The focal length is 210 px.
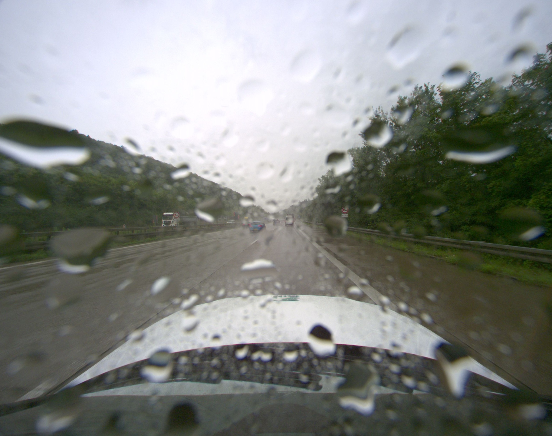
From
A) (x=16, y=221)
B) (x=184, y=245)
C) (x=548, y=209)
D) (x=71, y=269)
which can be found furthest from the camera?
(x=16, y=221)

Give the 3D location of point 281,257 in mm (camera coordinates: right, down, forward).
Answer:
(63, 1639, 8471)

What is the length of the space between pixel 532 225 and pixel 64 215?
52.3 meters

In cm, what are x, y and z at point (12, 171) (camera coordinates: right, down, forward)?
(-3740, -618, 2883)

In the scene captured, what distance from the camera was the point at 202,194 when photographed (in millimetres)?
24362

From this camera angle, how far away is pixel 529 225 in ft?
25.7

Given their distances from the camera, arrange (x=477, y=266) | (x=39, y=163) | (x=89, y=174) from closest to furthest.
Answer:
(x=477, y=266), (x=39, y=163), (x=89, y=174)

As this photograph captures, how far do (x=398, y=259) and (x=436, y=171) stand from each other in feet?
27.8

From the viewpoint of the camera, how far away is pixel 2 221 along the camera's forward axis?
84.7ft

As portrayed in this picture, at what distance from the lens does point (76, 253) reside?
10.4 meters

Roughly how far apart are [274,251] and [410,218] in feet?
34.2

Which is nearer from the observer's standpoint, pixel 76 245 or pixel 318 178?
pixel 76 245

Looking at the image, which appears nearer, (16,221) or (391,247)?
(391,247)

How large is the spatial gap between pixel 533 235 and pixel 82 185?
5640 centimetres

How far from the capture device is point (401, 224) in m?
18.9

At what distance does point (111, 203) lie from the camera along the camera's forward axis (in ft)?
145

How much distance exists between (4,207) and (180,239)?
86.8 feet

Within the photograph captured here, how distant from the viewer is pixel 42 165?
113ft

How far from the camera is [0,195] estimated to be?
92.3 feet

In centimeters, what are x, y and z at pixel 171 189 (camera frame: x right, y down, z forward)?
(-1213, -300, 2319)

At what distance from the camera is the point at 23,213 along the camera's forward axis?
91.1 ft

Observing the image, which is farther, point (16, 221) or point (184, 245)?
point (16, 221)

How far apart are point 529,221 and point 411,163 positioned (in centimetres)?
851
